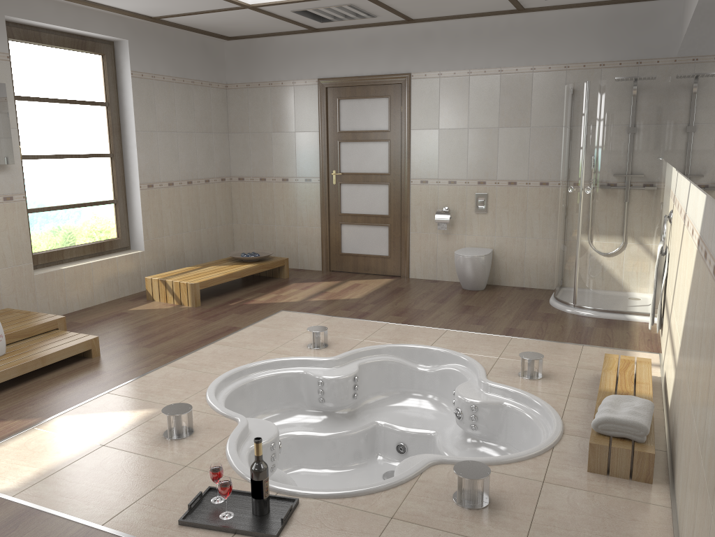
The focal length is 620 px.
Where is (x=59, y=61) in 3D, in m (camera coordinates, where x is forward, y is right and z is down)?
(5.39, -2.59, -1.80)

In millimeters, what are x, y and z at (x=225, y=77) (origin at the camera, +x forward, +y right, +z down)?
(7212, -1541, -2224)

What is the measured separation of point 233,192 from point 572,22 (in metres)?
4.13

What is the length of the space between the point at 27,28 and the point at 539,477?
5.12m

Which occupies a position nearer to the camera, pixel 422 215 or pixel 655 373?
pixel 655 373

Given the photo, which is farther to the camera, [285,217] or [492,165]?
[285,217]

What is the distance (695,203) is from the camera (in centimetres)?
263

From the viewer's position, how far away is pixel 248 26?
6219 millimetres

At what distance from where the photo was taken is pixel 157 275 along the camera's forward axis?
5.90 m

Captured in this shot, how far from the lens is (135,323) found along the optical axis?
5097 millimetres

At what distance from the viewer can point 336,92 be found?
670cm

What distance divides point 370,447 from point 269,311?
1766 mm

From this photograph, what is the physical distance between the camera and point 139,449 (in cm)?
296

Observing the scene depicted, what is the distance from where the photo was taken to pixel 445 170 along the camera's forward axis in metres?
6.35

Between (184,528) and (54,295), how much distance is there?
3.59 metres

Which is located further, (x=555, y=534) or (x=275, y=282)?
(x=275, y=282)

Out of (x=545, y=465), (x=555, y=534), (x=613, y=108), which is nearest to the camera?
(x=555, y=534)

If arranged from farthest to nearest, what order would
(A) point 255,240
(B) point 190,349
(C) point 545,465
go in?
(A) point 255,240 > (B) point 190,349 > (C) point 545,465

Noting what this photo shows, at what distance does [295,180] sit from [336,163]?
0.55m

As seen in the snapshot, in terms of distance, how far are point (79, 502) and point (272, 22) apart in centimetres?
487

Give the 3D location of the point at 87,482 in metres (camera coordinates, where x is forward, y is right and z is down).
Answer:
(2.68, -1.17, 0.92)

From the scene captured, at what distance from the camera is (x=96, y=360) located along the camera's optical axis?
4.22 meters

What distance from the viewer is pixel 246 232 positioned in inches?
295
